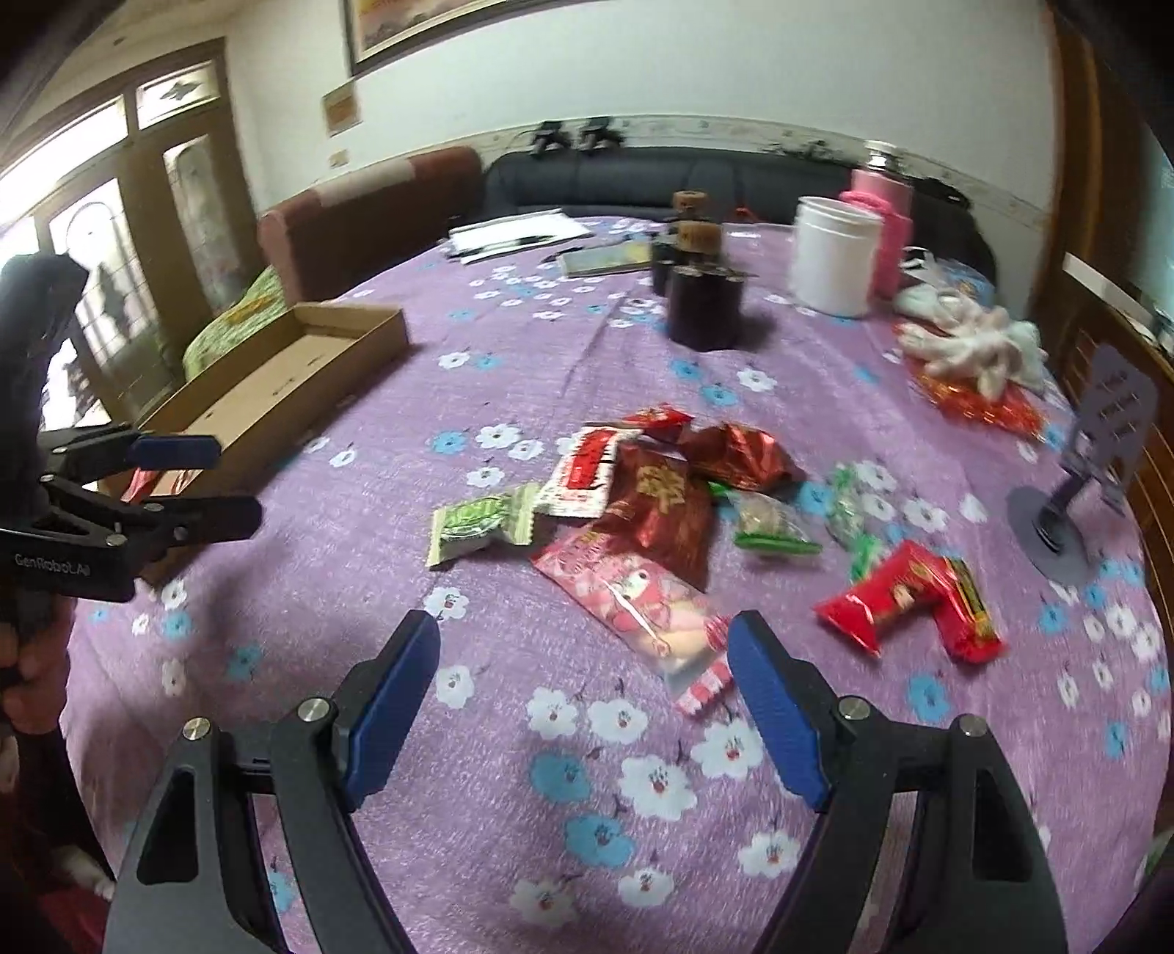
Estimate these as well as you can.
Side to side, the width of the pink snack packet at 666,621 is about 1.2 in.
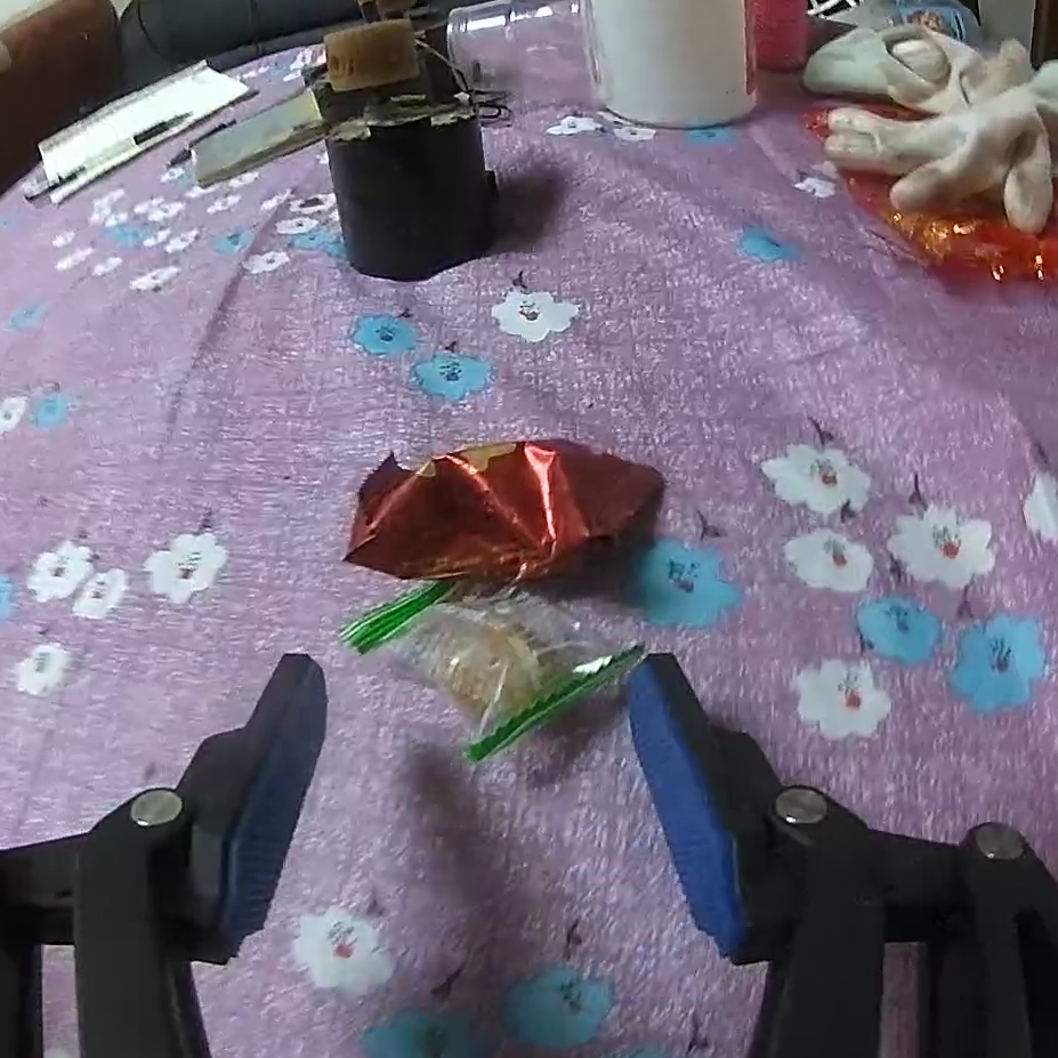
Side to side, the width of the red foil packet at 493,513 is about 1.1 in.
